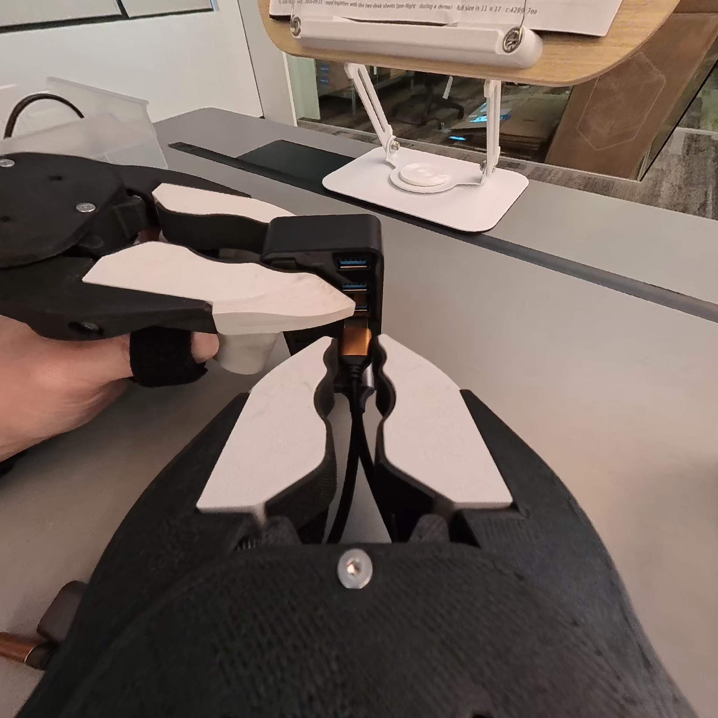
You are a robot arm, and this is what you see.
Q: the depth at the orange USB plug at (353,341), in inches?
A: The camera is 5.4 inches from the orange USB plug at (353,341).
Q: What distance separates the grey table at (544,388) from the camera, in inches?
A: About 7.7 inches.
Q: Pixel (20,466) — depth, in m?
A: Approximately 0.172 meters.
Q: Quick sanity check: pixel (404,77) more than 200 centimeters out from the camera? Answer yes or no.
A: Yes.
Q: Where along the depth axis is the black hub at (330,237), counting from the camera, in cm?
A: 11.8 centimeters, roughly.
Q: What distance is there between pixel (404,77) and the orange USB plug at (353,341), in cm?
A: Roughly 464.0 centimeters in a straight line.
